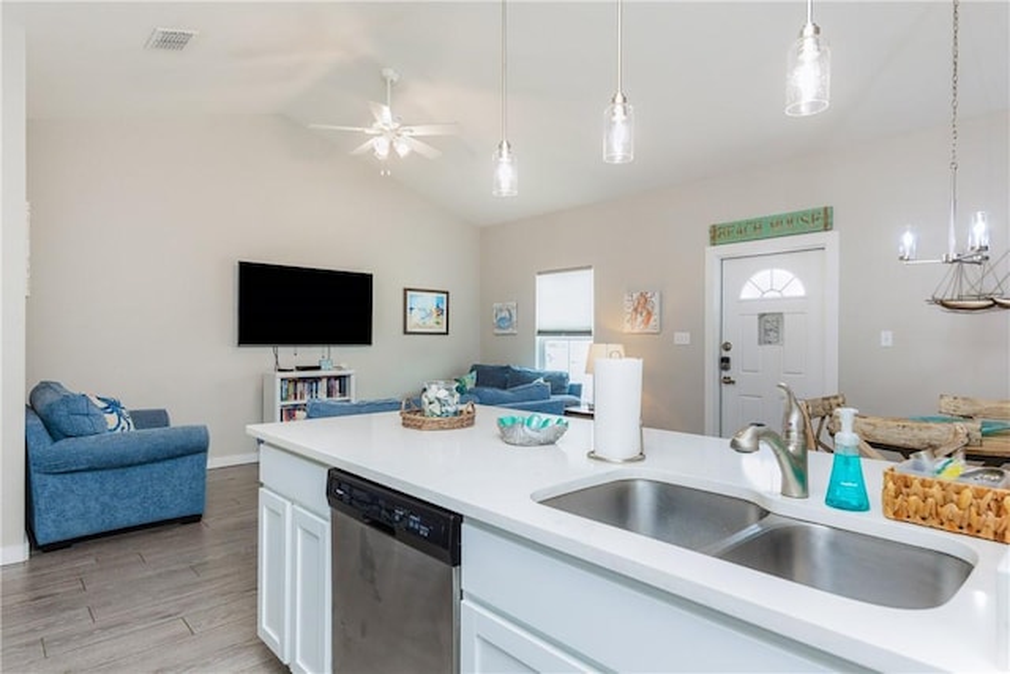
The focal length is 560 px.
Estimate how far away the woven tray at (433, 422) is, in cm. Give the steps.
Endpoints: (400, 421), (475, 415)
Real span ≈ 28.9 cm
Apparent span = √((475 - 400)² + (421 - 415)²) = 75 px
Depth = focal length × real span / apparent span = 560 × 28.9 / 75 = 215.8 cm
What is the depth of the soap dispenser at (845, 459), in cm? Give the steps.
Endpoints: (855, 408), (841, 510)
Real span ≈ 20.4 cm
Apparent span = √((855 - 841)² + (510 - 408)²) = 103 px
Depth = focal length × real span / apparent span = 560 × 20.4 / 103 = 110.9 cm
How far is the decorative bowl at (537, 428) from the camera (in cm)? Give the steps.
Endpoints: (497, 428), (567, 428)
Real span ≈ 22.8 cm
Apparent span = 567 - 497 = 70 px
Depth = focal length × real span / apparent span = 560 × 22.8 / 70 = 182.4 cm
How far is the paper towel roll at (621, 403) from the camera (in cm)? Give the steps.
Endpoints: (618, 357), (617, 462)
Real span ≈ 28.9 cm
Apparent span = √((618 - 617)² + (462 - 357)²) = 105 px
Depth = focal length × real span / apparent span = 560 × 28.9 / 105 = 154.1 cm
